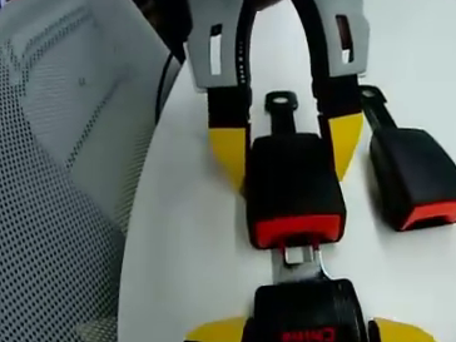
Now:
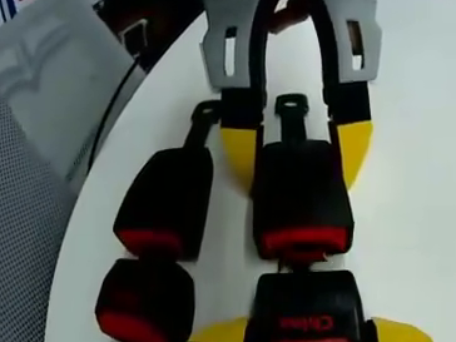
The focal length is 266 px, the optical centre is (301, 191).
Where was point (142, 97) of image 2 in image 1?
[188, 86]
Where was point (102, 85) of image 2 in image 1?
[142, 72]
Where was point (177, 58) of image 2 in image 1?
hidden
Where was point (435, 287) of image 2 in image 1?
out of view
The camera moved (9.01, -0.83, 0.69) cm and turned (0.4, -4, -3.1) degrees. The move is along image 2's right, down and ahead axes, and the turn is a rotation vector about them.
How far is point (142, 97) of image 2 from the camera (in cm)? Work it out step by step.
In image 1: (188, 86)
Lens distortion: too large to triangulate
Depth: about 26.4 cm
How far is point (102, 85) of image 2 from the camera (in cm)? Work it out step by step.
In image 1: (142, 72)
Lens distortion: too large to triangulate
Depth: about 23.2 cm
